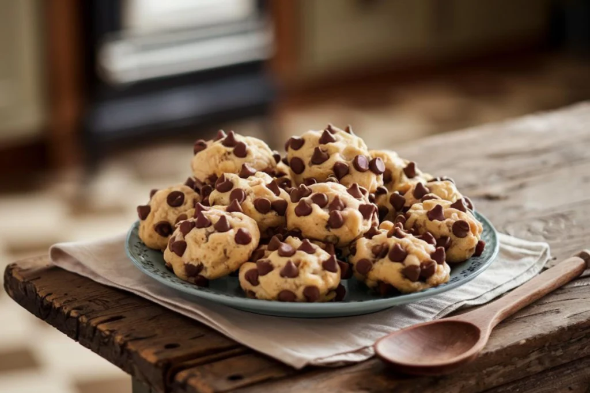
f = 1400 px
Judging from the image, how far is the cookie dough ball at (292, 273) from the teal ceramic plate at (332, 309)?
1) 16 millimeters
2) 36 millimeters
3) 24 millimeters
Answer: 2
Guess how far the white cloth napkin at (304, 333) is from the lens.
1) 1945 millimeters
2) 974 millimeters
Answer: 2
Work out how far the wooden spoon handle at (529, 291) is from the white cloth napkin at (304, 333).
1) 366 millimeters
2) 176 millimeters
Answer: 2
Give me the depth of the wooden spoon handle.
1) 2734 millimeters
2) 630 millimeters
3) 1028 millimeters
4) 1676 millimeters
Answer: 3
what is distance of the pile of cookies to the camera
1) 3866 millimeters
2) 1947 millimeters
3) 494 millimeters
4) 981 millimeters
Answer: 4
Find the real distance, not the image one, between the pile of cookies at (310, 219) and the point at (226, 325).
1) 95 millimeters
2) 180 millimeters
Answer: 1
